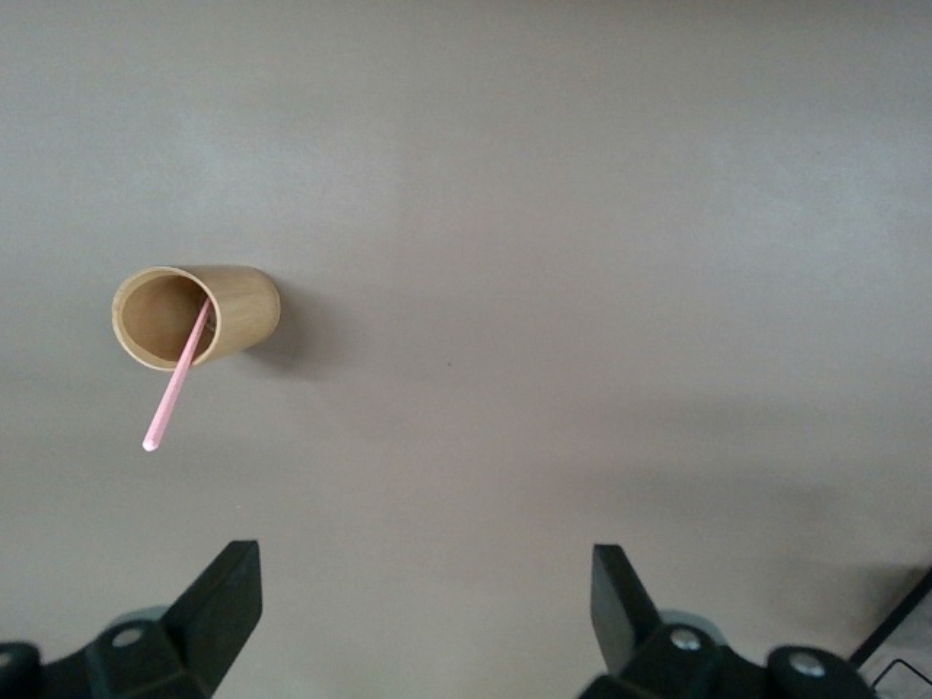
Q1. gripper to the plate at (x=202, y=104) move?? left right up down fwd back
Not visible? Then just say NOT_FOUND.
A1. NOT_FOUND

Q2. Where does the pink stick at (x=178, y=383) sit laterally compared with the fingertips? Not visible? Then just say NOT_FOUND.
A2. Should be 19.4 cm to the left.

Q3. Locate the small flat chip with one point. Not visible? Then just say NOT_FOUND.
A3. NOT_FOUND

